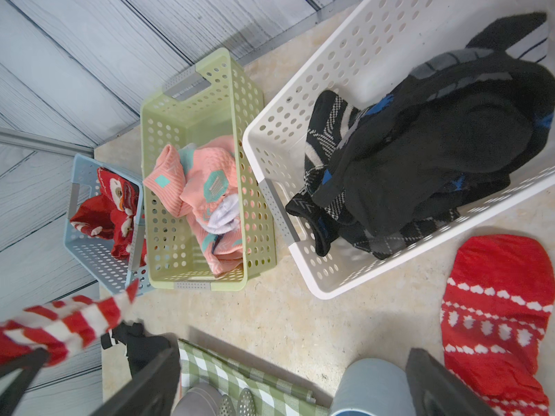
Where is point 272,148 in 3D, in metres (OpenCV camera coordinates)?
(-0.005, -0.074, 0.323)

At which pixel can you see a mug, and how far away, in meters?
[366,385], 0.232 meters

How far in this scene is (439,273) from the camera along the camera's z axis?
0.241m

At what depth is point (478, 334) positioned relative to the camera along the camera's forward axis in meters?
0.210

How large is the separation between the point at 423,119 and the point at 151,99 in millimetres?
401

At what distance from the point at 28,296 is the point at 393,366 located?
0.810 m

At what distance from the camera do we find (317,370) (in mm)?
311

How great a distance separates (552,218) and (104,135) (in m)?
0.859

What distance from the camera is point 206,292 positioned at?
1.444 ft

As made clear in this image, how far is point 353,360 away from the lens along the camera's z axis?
285mm

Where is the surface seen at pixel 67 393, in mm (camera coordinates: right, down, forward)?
(-549, 454, 629)

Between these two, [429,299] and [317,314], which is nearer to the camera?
[429,299]

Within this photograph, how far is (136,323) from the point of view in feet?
1.788

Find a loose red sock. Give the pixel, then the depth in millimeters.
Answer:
(496, 317), 210 millimeters

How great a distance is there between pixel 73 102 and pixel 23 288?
16.86 inches

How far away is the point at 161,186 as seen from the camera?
352mm

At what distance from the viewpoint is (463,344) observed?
0.700ft

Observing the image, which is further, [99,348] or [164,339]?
[99,348]

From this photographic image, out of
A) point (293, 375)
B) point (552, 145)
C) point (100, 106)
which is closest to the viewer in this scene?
point (552, 145)
